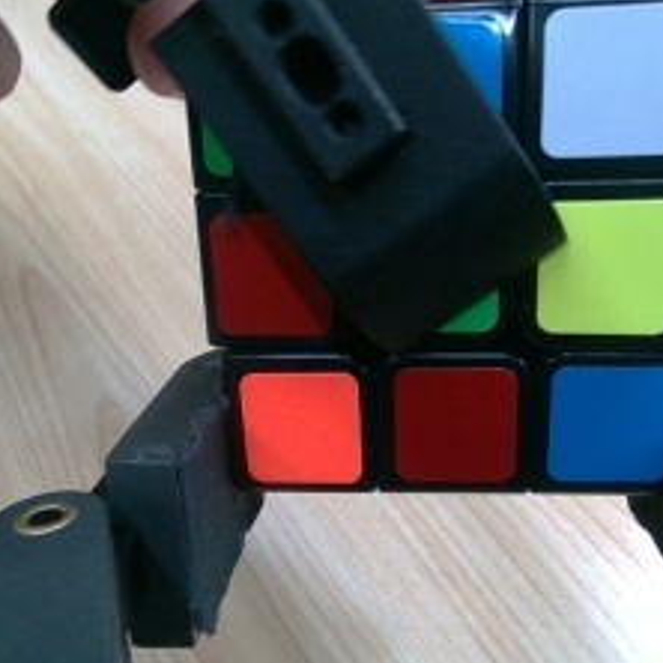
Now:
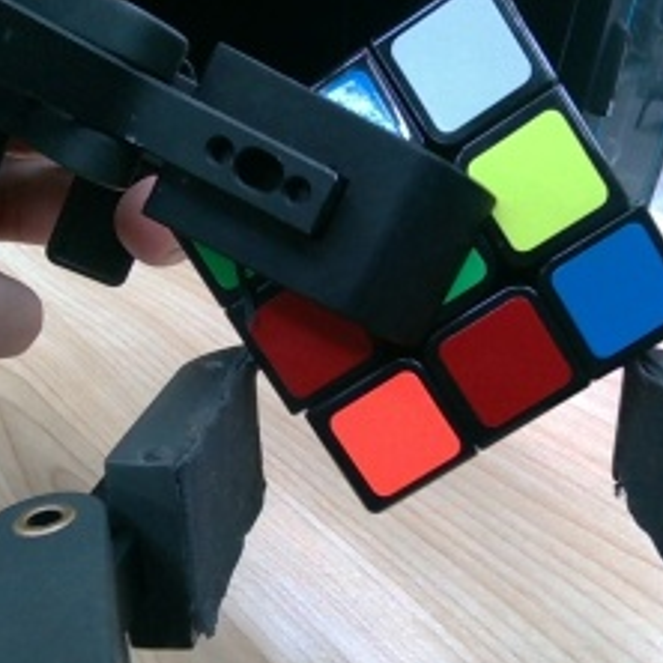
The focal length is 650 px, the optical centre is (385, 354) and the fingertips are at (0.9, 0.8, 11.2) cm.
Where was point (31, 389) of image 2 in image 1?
[16, 184]
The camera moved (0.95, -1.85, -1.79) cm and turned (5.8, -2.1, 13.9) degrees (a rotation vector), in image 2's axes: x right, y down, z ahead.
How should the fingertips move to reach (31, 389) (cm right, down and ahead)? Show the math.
Match in image 1: (16, 184)
Lens distortion: small
Corrected for the turn = (16, 184) rotated by (-5.8, 2.1, -13.9) degrees = (31, 342)
Disparity in y = 342 - 389 = -47 px
Pixels from centre = 342 - 354 = -12 px
Depth = (focal length × move down - pixels from centre × move ahead) / disparity = (650 × (-1.85) - (-12) × (-1.79)) / (-47) = (-1202.5 - 21.48) / (-47) = -1223.98 / (-47) = 26.0 cm
Right of the camera = (x - centre x) × depth / focal length = (31 - 385) × 26.0 / 650 = -14.2 cm
Down from the camera = (y - centre y) × depth / focal length = (389 - 354) × 26.0 / 650 = 1.4 cm
From the fingertips = (right, down, depth) - fingertips = (-14.2, 1.4, 26.0) - (0.9, 0.8, 11.2) = (-15.1, 0.6, 14.8) cm
Would the fingertips close on that exact spot? no
